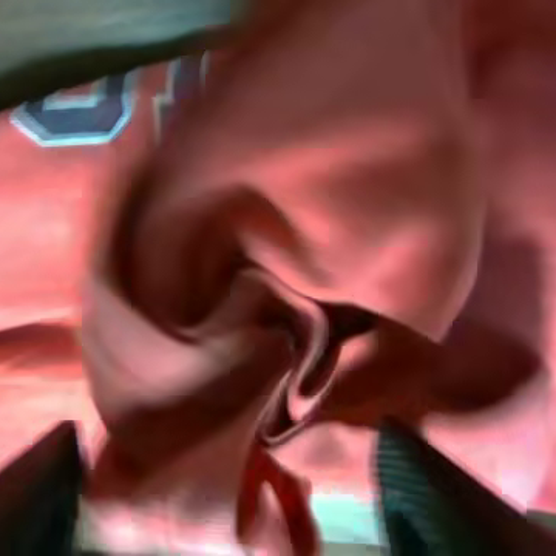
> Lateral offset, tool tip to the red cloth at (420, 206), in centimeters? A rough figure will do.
For the red cloth at (420, 206): 4 cm right.
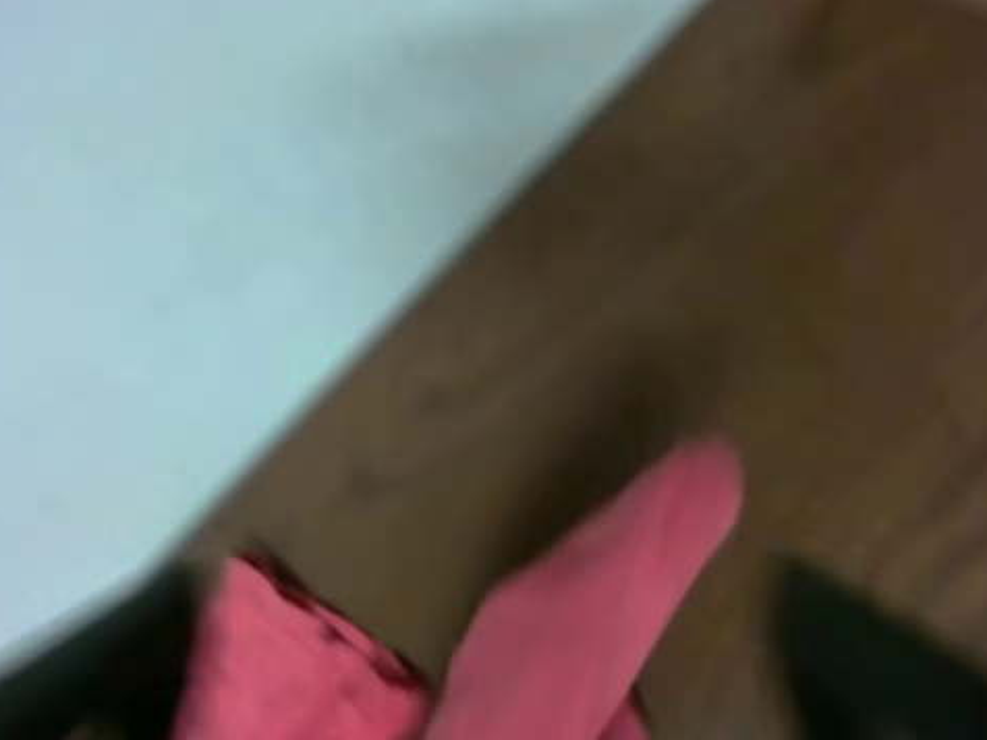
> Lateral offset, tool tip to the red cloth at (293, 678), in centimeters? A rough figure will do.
For the red cloth at (293, 678): 12 cm left.
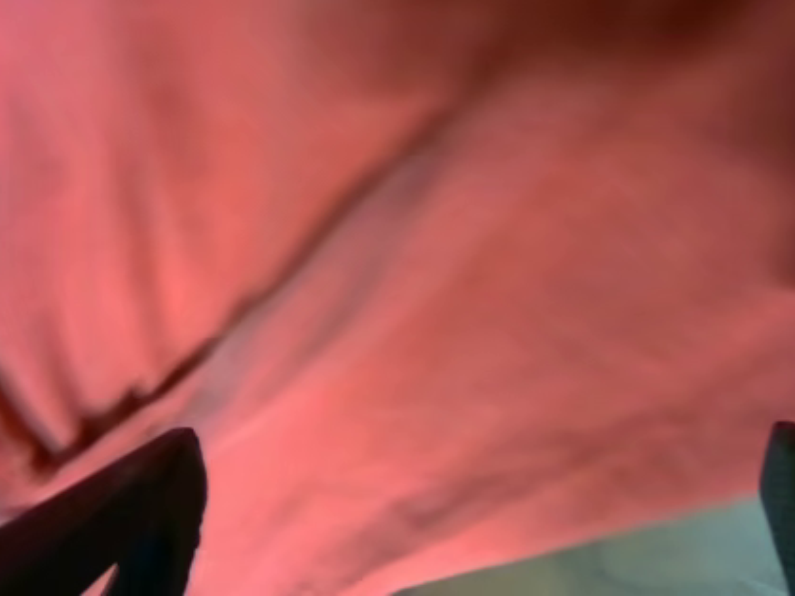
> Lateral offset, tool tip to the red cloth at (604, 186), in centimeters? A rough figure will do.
For the red cloth at (604, 186): 3 cm right.
